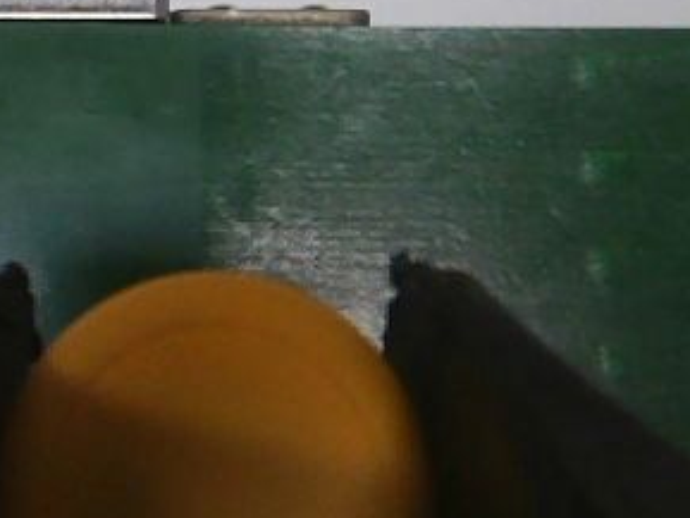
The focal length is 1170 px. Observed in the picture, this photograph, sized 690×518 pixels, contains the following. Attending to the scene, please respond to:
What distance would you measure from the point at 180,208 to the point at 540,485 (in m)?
0.103

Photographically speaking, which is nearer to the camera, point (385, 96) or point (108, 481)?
point (108, 481)

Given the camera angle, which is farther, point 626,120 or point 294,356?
point 626,120

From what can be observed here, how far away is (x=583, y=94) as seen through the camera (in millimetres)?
193

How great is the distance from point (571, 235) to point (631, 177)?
0.013 metres

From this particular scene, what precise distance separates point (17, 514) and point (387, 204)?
0.094m

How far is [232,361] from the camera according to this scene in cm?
11.1

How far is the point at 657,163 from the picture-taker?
0.636ft

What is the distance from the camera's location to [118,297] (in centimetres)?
11.5

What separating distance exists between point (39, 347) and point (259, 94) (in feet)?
0.227

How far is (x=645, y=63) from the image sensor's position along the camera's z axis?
194mm

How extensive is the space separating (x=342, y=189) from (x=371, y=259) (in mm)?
12

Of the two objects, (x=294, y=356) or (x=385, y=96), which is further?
(x=385, y=96)

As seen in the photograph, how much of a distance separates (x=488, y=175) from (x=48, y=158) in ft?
0.229

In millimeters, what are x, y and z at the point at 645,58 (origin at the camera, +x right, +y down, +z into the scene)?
(48, -33, 194)

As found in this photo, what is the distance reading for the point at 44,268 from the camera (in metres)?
0.180

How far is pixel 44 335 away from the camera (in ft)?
0.587

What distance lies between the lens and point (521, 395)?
9.8cm

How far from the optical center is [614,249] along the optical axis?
19.2 centimetres

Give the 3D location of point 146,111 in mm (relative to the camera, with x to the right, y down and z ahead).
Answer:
(-31, -23, 183)

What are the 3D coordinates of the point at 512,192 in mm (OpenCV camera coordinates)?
(26, -11, 191)
